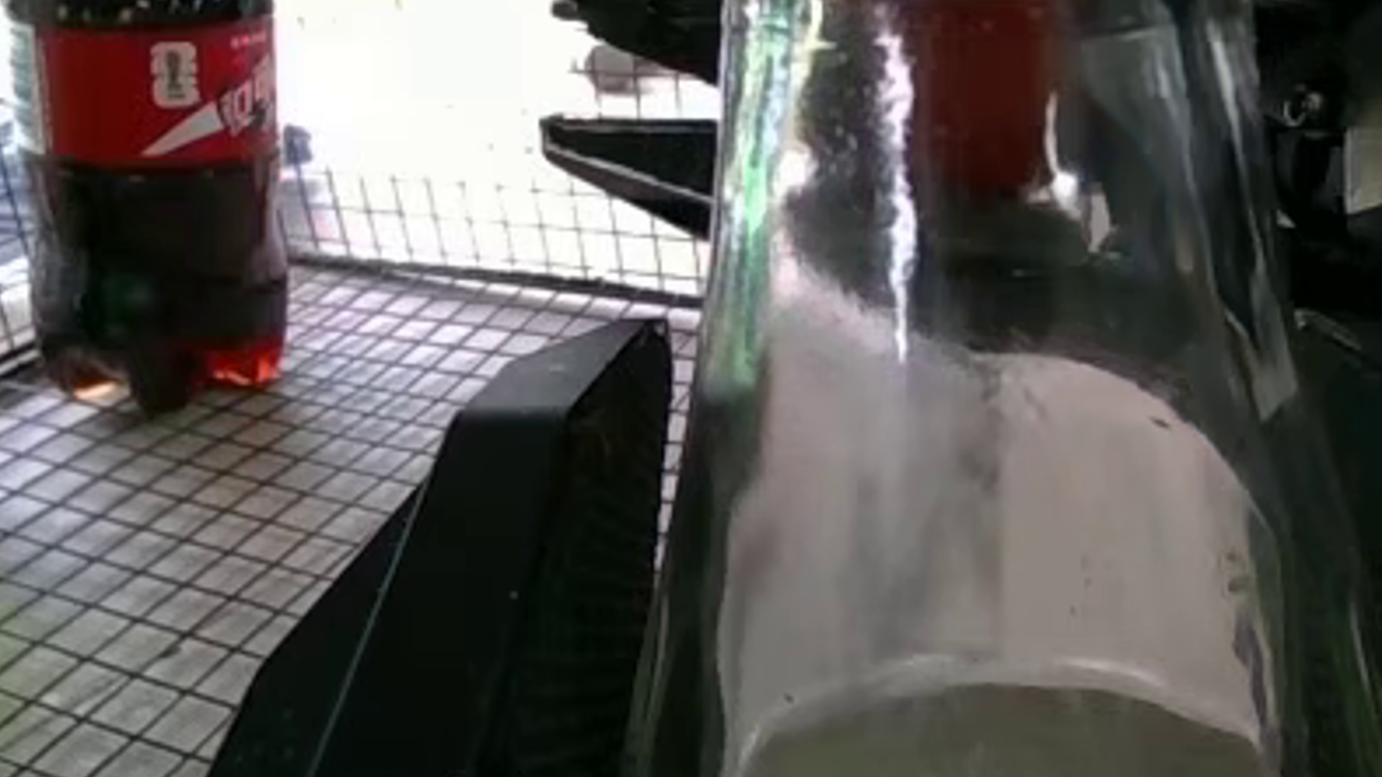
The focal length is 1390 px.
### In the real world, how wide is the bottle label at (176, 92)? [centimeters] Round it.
3

